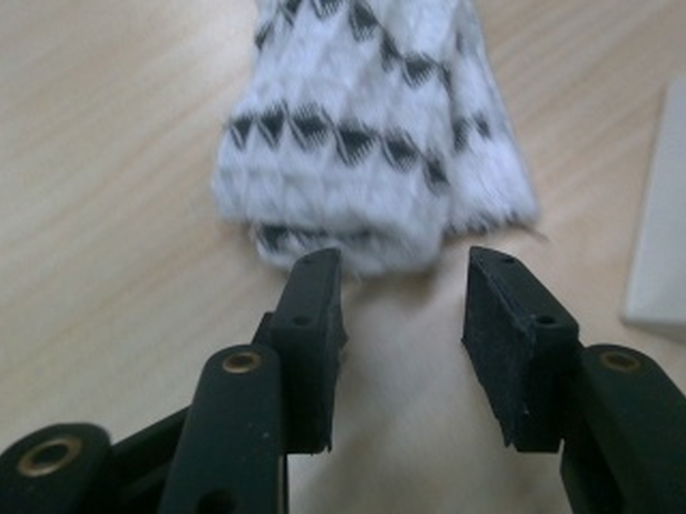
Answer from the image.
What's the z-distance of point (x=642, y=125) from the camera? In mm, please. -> about 130 mm
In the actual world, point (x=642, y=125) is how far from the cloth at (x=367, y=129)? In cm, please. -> about 8 cm
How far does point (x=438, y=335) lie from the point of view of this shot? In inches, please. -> about 4 in
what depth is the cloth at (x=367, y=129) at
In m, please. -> about 0.12 m
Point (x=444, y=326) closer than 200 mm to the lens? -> yep
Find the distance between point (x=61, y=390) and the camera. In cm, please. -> about 12 cm
